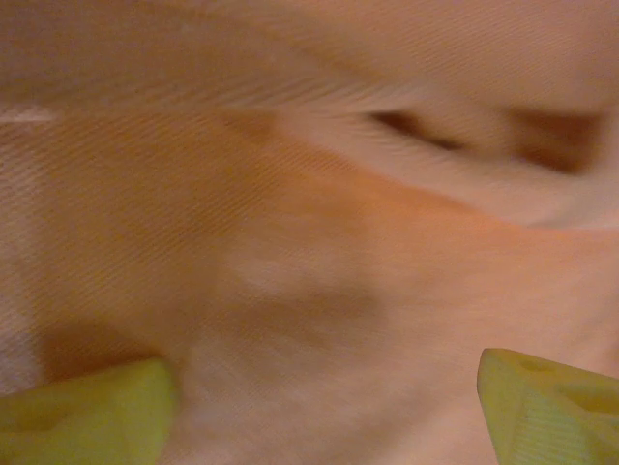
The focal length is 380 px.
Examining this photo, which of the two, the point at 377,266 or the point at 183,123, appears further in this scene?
the point at 377,266

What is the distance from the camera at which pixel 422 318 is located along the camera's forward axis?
12.5 centimetres

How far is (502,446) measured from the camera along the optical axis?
83 mm

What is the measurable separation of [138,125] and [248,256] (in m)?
0.038

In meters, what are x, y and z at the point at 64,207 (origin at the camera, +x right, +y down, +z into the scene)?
(-0.049, -0.005, 0.074)

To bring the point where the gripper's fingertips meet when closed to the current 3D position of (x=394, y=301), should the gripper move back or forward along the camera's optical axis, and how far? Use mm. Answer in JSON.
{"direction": "forward", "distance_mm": 23}

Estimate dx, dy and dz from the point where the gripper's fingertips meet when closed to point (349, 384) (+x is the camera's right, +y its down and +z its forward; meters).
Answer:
(0.009, 0.011, 0.020)

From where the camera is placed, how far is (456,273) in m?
0.129

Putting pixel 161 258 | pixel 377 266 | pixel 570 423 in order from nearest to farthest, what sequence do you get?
pixel 570 423 → pixel 161 258 → pixel 377 266

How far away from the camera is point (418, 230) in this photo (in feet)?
0.383

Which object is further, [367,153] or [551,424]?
[367,153]

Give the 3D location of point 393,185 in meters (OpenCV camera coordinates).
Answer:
(0.022, -0.013, 0.104)

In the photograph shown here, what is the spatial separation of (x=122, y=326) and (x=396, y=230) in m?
0.077

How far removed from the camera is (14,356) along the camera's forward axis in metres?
0.074

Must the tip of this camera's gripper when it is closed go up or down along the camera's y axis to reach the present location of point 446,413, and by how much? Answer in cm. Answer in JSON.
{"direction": "down", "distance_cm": 3.3}

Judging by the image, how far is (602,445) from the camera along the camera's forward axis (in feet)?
0.180

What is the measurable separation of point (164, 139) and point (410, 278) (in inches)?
3.18

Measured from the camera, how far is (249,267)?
9.3 centimetres

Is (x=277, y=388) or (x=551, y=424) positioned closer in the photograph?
(x=551, y=424)

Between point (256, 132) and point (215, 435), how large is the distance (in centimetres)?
7.8

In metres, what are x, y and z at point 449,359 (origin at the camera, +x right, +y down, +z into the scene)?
(0.049, 0.045, 0.135)

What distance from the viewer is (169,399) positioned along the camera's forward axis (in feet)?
0.310

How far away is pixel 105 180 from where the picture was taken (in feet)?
0.249

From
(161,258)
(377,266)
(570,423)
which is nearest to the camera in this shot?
(570,423)

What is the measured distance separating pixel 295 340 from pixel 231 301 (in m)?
0.022

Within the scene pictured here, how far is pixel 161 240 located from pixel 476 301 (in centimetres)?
11.0

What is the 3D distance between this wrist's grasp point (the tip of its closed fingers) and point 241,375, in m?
0.021
